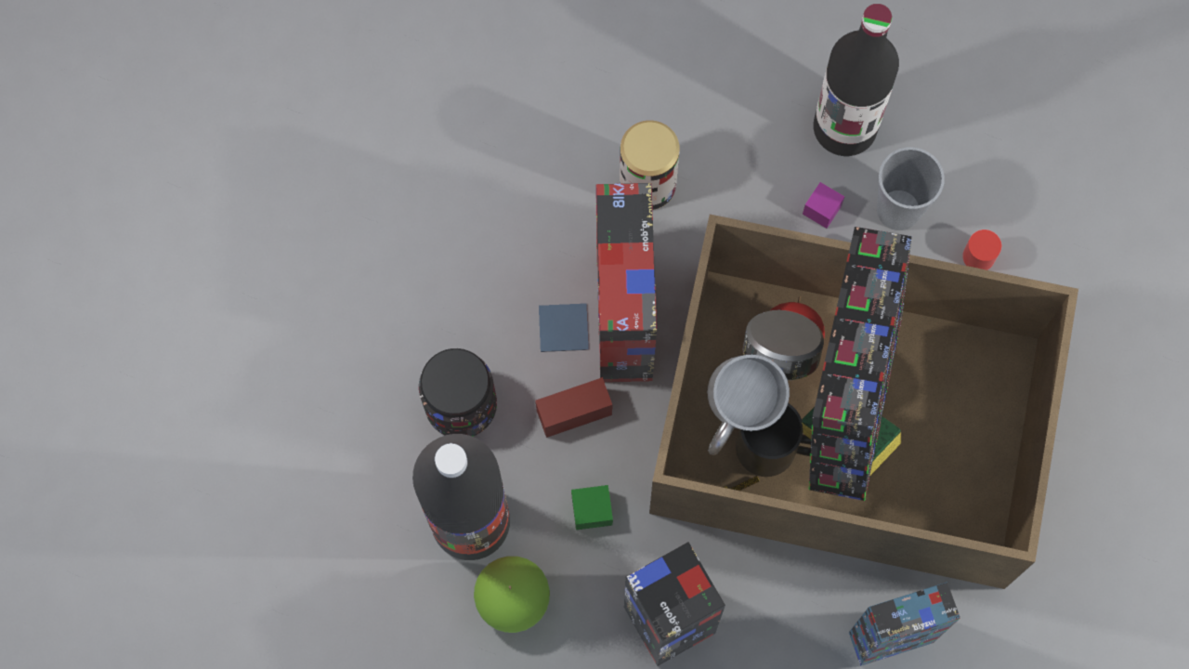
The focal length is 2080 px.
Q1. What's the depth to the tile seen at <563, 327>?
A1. ~7.8 feet

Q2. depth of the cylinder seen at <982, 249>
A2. ~7.7 feet

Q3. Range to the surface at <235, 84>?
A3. ~8.1 feet

